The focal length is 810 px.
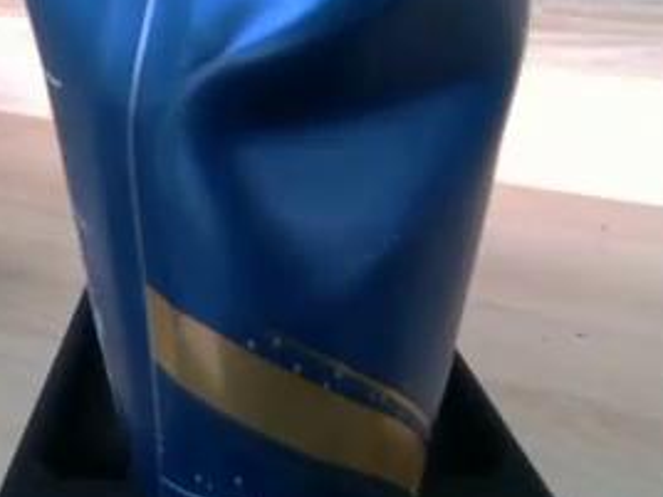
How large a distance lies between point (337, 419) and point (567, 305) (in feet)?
1.130

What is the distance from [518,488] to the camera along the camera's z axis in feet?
0.265

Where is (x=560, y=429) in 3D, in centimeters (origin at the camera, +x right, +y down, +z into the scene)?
(8.2, 6.7, 31.6)

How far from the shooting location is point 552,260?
0.422 metres

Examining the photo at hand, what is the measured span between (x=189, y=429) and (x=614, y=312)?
0.353 meters

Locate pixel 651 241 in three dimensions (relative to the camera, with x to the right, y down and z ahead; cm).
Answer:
(15.7, -0.3, 43.8)

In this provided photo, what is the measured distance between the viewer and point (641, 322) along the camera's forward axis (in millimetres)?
378

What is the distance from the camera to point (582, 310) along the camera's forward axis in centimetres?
38.8

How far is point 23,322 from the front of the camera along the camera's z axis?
0.363 metres

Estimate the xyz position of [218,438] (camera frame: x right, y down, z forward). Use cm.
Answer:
(-0.9, 1.5, 6.0)

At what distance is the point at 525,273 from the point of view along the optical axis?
41.5 centimetres

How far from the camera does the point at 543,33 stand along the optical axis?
43.9 centimetres

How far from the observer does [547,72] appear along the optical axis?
0.447 metres

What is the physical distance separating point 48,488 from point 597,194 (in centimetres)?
43.5

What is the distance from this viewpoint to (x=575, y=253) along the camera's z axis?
1.399 feet
